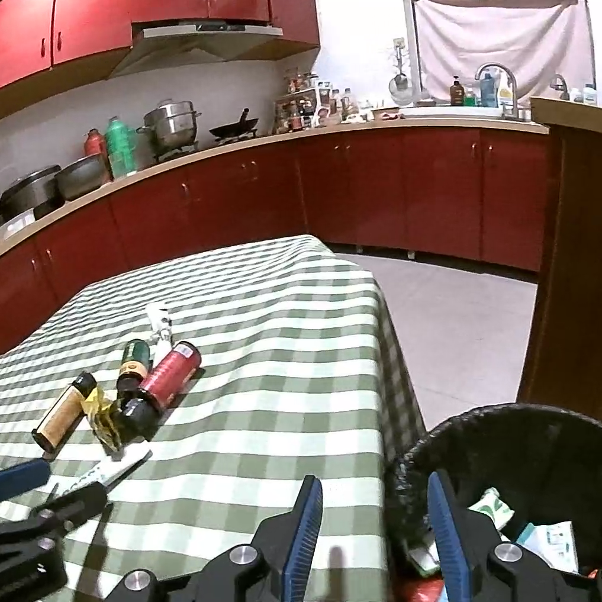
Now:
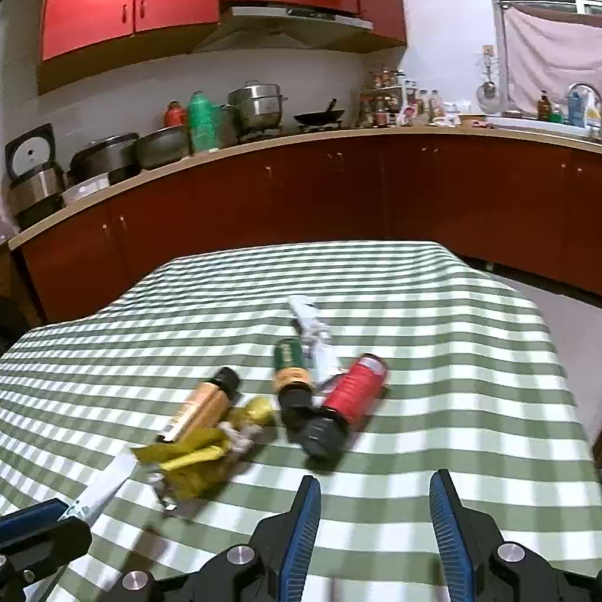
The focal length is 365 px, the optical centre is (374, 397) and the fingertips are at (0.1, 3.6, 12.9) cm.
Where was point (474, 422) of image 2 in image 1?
[257, 386]
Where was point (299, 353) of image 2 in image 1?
[144, 351]
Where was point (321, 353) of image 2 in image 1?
[160, 349]
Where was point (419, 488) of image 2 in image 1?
[196, 447]
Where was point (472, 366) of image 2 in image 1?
[277, 338]
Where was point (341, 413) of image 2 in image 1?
[151, 393]
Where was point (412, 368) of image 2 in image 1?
[230, 349]
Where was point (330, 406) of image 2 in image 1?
[144, 388]
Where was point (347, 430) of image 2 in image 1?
[158, 407]
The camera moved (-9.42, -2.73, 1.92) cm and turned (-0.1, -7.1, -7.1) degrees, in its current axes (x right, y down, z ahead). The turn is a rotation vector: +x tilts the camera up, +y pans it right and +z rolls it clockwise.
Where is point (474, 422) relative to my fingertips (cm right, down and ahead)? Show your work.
Same point in image 1: (257, 386)
Lens distortion: small
With the camera's turn undone = (257, 386) rotated by (0.1, 7.1, 7.1) degrees = (307, 375)
Disparity in x = 307 - 474 = -167 px
Pixels from centre = 307 - 374 = -67 px
Depth = (focal length * move right - pixels from centre * move ahead) / disparity = (365 * (-9.42) - (-67) * 1.92) / (-167) = (-3438.3 - (-128.64)) / (-167) = -3309.66 / (-167) = 19.8 cm
Right of the camera: about 5.6 cm
Down from the camera: about 1.4 cm
Offset = (right, down, depth) - fingertips = (5.6, 1.4, 19.8) - (0.1, 3.6, 12.9) = (5.5, -2.2, 6.9) cm
Between the fingers? no
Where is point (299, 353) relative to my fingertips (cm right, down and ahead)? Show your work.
Same point in image 1: (144, 351)
Lens distortion: too large to triangulate
Estimated depth: about 23.3 cm
Right of the camera = (x - centre x) * depth / focal length = (299 - 374) * 23.3 / 365 = -4.8 cm
Down from the camera = (y - centre y) * depth / focal length = (353 - 397) * 23.3 / 365 = -2.8 cm
Offset = (right, down, depth) - fingertips = (-4.8, -2.8, 23.3) - (0.1, 3.6, 12.9) = (-4.9, -6.4, 10.4) cm
Between the fingers? no
